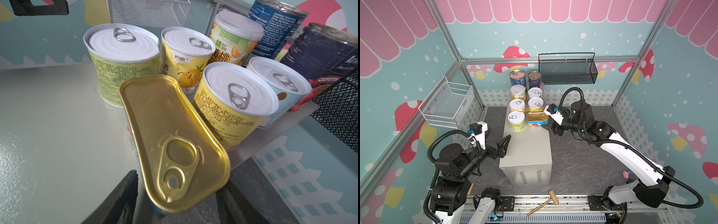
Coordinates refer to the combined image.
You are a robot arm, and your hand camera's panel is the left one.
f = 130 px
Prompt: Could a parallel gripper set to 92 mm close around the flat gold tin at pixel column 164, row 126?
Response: yes

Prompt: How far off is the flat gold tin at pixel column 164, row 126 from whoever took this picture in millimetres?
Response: ~91 mm

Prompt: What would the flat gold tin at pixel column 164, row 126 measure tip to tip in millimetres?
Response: ~99 mm

